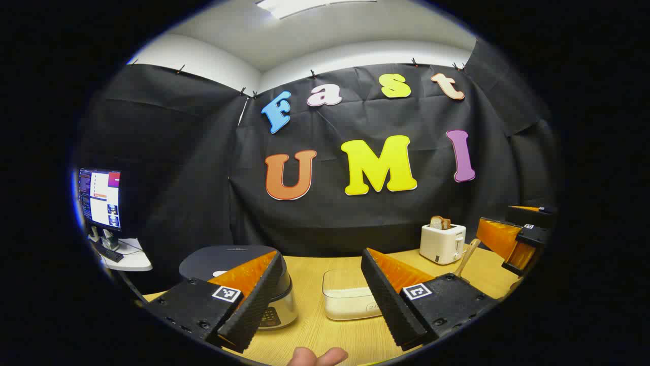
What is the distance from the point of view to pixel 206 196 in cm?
75.8

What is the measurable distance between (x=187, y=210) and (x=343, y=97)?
1126mm

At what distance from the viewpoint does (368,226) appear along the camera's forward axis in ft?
2.173

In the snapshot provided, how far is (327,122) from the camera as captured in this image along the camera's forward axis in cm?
79.3

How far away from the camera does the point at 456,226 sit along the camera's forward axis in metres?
0.436

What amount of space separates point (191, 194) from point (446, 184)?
1284 mm

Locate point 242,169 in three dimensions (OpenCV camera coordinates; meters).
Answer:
(-0.497, -0.107, 0.896)

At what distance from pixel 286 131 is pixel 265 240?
70.9 centimetres

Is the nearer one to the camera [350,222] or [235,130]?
[350,222]

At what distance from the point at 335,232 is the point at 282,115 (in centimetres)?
83.4

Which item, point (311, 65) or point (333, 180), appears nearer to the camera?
point (333, 180)

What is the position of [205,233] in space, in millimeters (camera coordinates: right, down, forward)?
(-682, 321, 706)

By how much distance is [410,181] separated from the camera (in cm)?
61.8

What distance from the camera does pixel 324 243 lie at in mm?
713

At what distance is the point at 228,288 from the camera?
0.214 ft

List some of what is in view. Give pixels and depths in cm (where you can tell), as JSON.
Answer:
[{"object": "pale wooden tabletop", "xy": [309, 335]}, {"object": "white toaster", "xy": [442, 243], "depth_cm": 41.9}, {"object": "clear rectangular plastic tub", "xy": [351, 295]}]

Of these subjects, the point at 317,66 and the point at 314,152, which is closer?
the point at 314,152

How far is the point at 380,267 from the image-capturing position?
110 mm
